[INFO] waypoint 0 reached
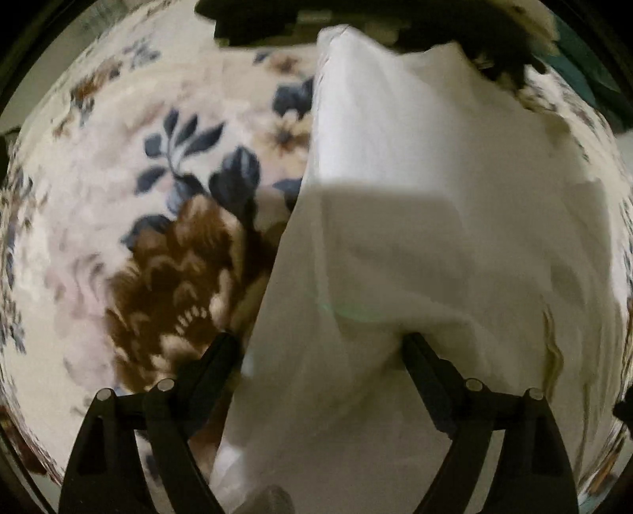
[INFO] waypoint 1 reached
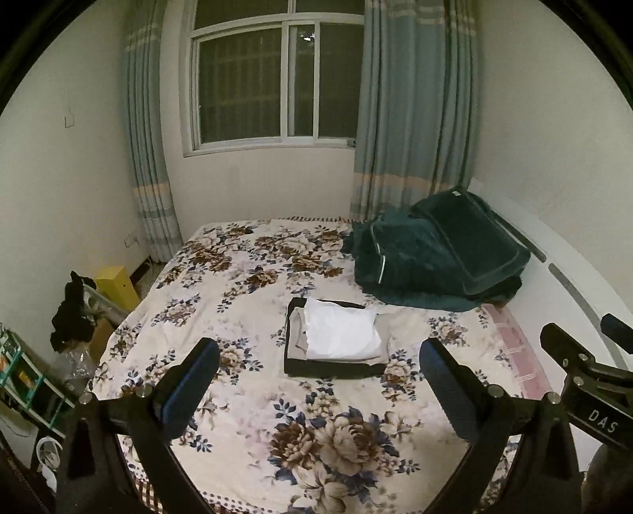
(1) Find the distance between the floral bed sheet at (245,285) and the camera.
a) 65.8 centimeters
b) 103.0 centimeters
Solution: b
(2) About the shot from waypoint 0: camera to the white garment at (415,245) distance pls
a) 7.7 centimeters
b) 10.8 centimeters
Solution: b
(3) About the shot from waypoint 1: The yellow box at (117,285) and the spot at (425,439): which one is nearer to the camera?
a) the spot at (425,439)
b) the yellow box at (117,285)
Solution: a
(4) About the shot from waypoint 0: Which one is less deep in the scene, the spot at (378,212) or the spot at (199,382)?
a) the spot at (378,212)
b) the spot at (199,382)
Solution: b
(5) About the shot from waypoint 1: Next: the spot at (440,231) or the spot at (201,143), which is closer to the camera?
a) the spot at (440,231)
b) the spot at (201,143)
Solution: a
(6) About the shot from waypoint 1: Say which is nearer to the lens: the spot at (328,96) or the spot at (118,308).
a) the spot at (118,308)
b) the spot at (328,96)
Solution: a
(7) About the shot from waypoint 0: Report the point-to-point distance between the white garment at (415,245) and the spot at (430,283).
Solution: 2.0 centimeters
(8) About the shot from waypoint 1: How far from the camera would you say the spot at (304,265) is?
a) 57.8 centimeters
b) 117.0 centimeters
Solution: b
